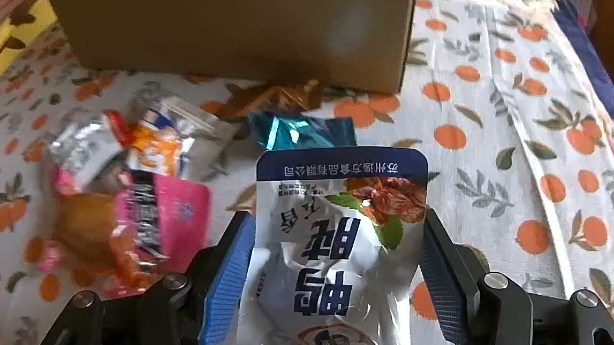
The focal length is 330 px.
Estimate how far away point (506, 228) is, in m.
0.152
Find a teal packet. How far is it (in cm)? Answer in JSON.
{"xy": [304, 131], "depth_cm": 17.5}
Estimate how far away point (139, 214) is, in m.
0.136
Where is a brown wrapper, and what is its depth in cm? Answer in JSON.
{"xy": [279, 99], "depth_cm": 19.2}
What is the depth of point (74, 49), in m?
0.234
